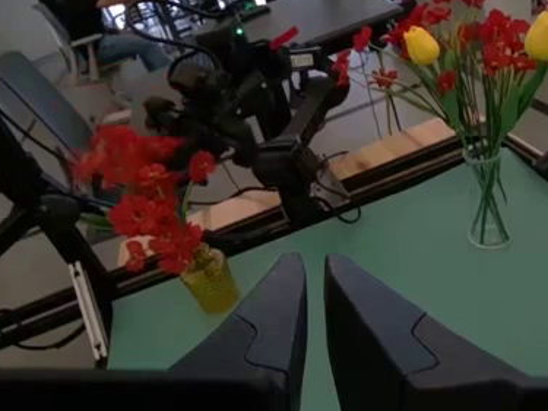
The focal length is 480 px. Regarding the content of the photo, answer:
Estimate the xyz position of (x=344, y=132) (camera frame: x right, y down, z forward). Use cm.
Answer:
(40.7, -42.6, 275.4)

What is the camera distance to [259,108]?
26.70 inches

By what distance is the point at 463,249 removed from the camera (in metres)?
0.662

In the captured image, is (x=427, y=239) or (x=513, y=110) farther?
(x=427, y=239)

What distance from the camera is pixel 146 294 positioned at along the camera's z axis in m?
0.791

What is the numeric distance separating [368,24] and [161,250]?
2.911ft

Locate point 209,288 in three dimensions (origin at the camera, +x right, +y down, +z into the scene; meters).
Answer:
(-0.093, 0.120, 0.691)

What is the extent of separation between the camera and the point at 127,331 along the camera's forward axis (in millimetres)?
740

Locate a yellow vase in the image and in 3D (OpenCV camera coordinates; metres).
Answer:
(211,281), at (-0.091, 0.109, 0.686)

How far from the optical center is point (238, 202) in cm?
92.8

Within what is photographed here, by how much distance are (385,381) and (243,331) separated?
0.074ft

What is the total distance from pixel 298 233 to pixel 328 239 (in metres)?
0.055

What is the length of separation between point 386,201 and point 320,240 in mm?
132

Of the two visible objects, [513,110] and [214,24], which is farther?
[214,24]

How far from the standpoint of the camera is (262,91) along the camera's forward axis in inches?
26.12

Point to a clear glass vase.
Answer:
[485,204]

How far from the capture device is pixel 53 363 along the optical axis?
77.8 cm

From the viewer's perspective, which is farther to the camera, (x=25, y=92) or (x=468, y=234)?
(x=25, y=92)

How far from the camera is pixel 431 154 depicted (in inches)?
33.41
